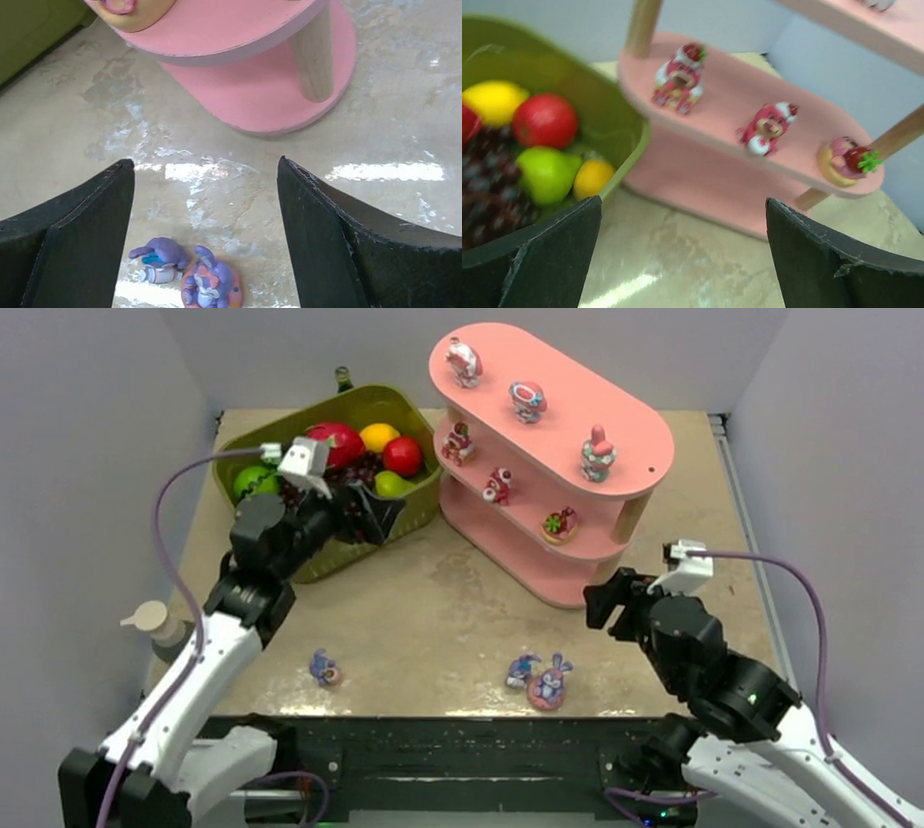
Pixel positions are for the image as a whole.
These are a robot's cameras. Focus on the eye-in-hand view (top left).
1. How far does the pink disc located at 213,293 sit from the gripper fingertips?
Approximately 19.9cm.
